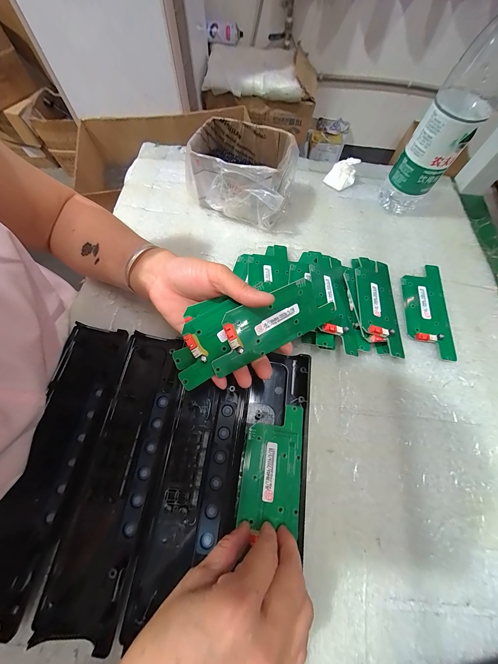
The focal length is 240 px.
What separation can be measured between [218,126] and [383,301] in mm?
328

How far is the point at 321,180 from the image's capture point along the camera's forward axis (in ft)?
1.328

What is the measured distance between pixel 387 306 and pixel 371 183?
0.249 m

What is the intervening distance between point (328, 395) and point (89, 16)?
140.3 centimetres

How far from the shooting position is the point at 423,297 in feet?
1.050

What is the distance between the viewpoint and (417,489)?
0.236 metres

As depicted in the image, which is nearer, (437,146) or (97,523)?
(97,523)

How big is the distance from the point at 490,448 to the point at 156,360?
0.372m

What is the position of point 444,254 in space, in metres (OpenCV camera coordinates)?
(0.284, -0.113, 0.350)

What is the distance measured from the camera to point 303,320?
0.788 ft

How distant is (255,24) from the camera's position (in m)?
1.043

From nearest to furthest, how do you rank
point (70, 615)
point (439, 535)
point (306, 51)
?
point (70, 615) < point (439, 535) < point (306, 51)

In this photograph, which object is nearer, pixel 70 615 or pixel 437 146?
pixel 70 615

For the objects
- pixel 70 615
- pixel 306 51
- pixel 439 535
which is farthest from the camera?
pixel 306 51

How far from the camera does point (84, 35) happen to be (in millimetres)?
850

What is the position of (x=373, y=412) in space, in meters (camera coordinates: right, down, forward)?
(0.136, 0.088, 0.263)

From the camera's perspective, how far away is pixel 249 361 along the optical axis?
0.754 ft

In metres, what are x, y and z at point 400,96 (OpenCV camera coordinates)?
(0.847, -1.317, 1.346)

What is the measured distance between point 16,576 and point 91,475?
8.0cm

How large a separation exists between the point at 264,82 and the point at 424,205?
44.06 inches

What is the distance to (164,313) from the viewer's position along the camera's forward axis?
0.768ft

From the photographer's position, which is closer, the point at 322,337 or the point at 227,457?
the point at 227,457

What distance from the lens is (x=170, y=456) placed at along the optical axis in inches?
9.27
